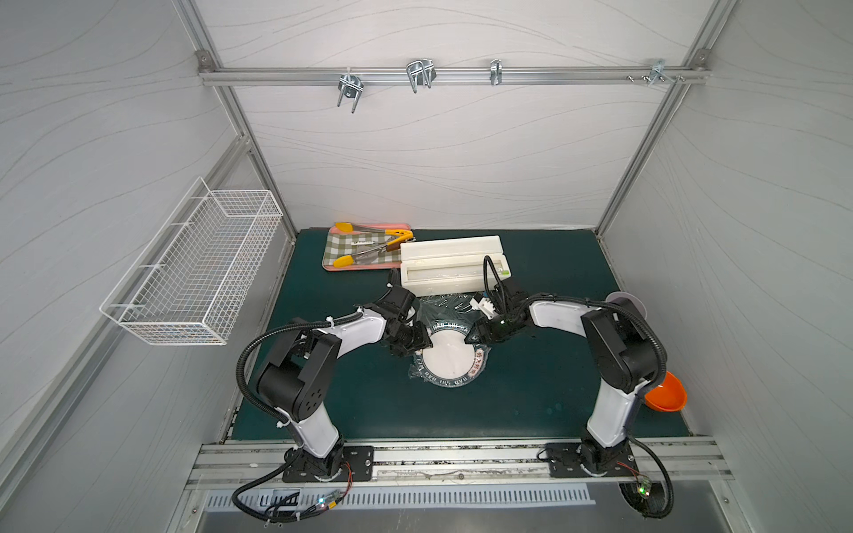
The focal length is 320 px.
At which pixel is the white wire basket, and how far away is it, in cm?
(186, 287), 68.0 cm
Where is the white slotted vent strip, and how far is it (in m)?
(584, 493), 0.713 m
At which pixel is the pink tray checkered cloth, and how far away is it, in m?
(364, 248), 1.172 m
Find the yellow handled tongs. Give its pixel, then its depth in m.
(393, 239), 1.164 m
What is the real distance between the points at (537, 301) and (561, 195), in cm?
61.8
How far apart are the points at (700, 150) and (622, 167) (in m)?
0.253
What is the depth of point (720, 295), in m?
0.760
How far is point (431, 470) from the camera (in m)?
0.736
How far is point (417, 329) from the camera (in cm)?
84.0
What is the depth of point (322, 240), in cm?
117.9
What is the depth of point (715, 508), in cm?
70.4
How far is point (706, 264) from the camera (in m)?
0.801
